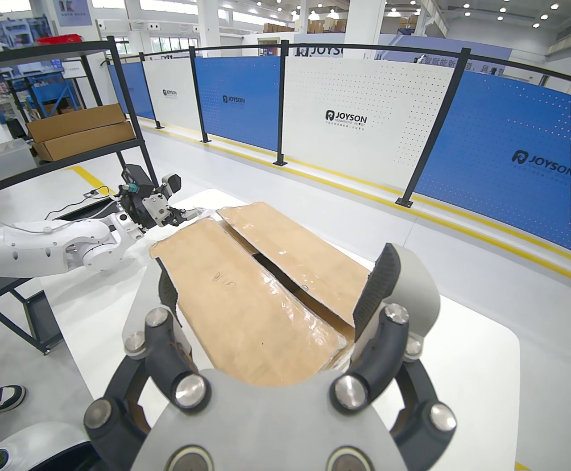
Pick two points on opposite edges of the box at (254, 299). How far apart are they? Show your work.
Physical span ≈ 23.4 cm
Edge pixels: (194, 332), (342, 253)
Apparent span = √((342 - 194)² + (332 - 253)²) = 168 px
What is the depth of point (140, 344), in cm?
7.8
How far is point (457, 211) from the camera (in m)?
1.903
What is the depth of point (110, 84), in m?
3.108
